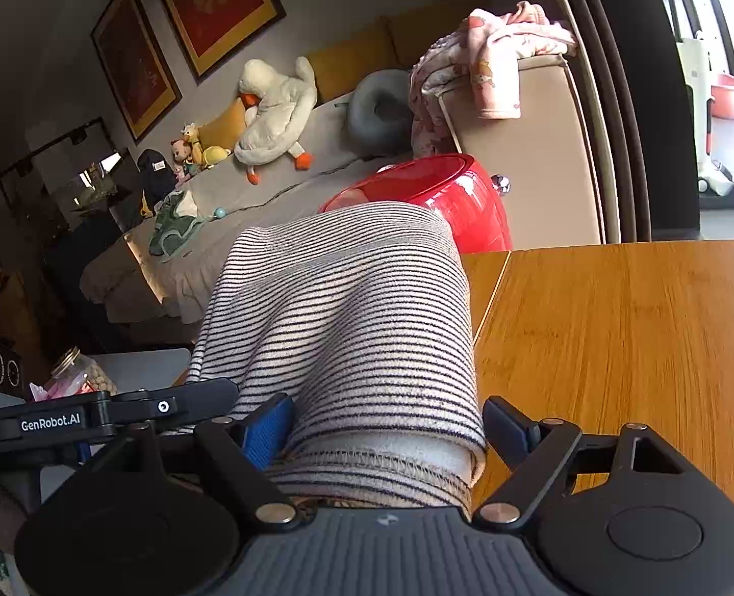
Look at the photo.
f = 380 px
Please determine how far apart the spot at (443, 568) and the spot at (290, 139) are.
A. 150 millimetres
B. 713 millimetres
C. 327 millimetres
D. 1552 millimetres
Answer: D
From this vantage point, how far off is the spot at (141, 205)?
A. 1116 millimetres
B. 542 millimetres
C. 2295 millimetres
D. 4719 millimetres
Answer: C
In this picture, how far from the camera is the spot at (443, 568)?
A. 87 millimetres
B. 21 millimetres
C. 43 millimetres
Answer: C
